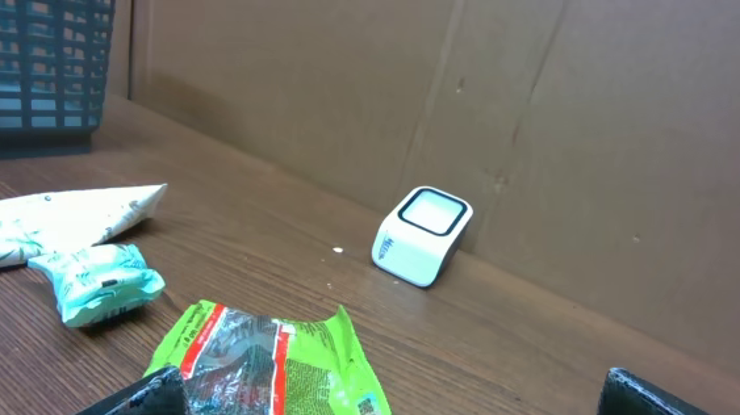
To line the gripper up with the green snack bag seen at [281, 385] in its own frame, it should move 7.5 centimeters to the left and 14.3 centimeters down.
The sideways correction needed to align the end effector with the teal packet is 21.8 centimeters to the left.
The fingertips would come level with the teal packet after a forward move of 20.1 centimeters.
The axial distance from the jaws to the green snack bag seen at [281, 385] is 14.9 centimeters.
